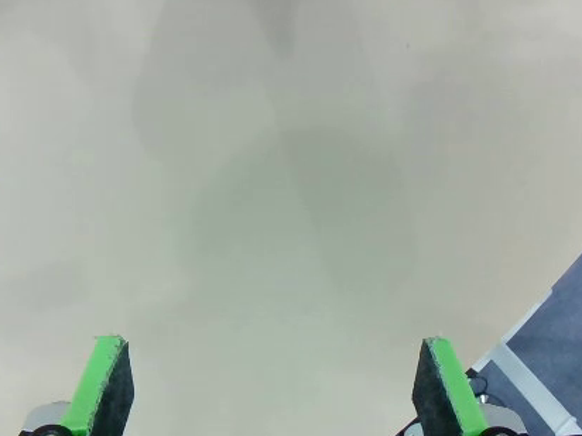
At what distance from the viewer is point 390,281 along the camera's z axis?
0.290 m

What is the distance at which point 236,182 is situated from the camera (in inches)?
10.03

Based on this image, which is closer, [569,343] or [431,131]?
[431,131]

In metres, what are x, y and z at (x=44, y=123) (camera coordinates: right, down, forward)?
(-0.120, -0.047, 0.226)

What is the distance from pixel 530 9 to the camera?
0.253 m

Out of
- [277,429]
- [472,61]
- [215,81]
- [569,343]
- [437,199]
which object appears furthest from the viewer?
[569,343]

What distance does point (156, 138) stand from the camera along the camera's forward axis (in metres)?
0.240

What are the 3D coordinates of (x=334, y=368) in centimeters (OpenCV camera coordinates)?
(2.7, 9.2, 30.2)

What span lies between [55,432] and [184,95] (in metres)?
0.181

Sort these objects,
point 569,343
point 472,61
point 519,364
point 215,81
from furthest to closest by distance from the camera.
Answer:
point 569,343, point 519,364, point 472,61, point 215,81

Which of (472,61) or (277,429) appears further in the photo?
(277,429)

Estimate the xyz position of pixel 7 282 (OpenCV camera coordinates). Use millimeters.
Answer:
(-154, 35, 247)

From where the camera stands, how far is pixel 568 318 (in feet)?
4.850

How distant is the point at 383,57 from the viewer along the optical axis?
0.248 m

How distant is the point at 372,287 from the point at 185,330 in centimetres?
10.9

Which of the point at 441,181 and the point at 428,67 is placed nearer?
the point at 428,67

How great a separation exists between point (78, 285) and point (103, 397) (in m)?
0.170

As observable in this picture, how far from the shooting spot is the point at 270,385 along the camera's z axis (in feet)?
0.977

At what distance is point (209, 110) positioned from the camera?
0.241m

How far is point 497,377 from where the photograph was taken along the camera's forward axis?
4.510 ft

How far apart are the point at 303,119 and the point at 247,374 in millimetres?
151

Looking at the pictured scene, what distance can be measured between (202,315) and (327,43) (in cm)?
15.8

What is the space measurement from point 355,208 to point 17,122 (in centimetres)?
18.0
